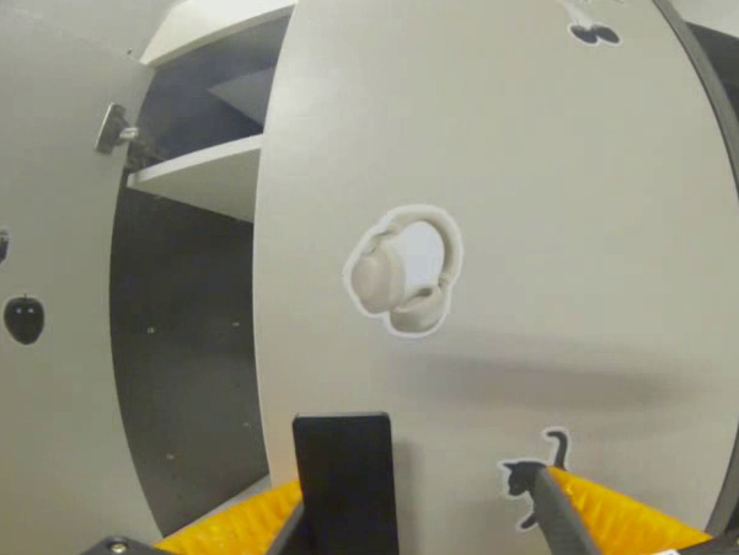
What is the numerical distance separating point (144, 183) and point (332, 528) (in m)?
0.382

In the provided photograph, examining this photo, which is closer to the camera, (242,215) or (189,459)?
(189,459)

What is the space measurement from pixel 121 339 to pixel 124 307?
0.035m

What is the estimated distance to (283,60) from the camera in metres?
0.174

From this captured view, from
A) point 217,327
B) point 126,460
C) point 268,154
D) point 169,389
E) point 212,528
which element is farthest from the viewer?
point 217,327

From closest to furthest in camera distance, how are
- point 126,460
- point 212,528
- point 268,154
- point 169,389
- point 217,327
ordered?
point 212,528 → point 268,154 → point 126,460 → point 169,389 → point 217,327

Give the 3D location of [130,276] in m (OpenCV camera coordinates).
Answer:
(-0.244, -0.008, 0.350)

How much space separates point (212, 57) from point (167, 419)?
44.6cm

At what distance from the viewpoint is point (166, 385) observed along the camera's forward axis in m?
0.382

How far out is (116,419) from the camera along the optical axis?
295 mm

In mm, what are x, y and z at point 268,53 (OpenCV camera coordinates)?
(-118, -274, 355)

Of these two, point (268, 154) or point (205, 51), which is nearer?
point (268, 154)

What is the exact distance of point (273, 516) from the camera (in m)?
0.106

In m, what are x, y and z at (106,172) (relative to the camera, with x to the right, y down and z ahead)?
(-0.254, -0.117, 0.304)

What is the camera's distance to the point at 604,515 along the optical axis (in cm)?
8.8

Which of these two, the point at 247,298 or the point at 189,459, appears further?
the point at 247,298

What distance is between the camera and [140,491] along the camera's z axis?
0.971 feet

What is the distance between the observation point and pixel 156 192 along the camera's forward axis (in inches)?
14.80

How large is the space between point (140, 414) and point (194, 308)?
15.5cm

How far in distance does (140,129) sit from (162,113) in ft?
0.156

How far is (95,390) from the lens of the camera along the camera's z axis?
279mm

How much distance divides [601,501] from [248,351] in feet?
1.641

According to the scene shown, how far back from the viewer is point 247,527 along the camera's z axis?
0.097 metres
